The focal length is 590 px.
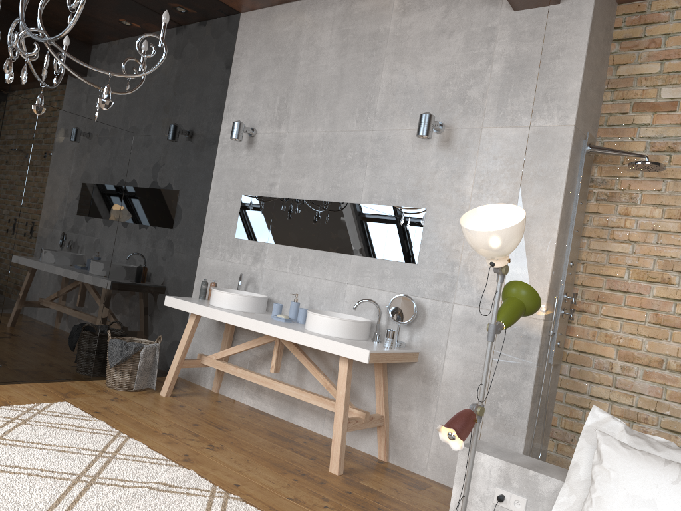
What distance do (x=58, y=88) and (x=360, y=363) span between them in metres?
2.91

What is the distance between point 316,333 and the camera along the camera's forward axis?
3777 millimetres

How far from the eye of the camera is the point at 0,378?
415cm

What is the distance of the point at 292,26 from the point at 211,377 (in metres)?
3.06

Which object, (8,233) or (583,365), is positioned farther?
(8,233)

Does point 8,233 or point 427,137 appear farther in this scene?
point 8,233

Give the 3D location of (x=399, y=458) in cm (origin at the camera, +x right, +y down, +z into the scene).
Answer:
(38, 131, 383)

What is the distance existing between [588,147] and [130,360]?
3527mm

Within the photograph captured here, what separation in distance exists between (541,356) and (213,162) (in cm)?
361

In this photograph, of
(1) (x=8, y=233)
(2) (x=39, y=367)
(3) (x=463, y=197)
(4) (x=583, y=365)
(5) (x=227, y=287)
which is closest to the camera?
(4) (x=583, y=365)

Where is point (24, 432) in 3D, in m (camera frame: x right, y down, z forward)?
(-1.76, 0.99, 3.29)

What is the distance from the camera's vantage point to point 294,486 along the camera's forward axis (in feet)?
10.5

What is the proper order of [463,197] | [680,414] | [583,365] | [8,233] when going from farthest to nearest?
[8,233], [463,197], [583,365], [680,414]

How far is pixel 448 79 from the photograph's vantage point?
13.0ft

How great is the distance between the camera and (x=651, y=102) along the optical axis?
2.56m

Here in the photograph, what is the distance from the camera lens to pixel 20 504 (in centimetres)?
247

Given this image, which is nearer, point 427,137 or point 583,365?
point 583,365

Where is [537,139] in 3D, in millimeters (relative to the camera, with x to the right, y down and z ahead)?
(953, -563, 2859)

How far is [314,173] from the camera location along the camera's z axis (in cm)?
460

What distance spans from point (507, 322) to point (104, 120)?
11.4ft

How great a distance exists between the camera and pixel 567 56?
2.82 meters

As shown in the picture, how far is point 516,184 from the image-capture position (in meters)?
3.56

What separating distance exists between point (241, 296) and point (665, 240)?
285 cm
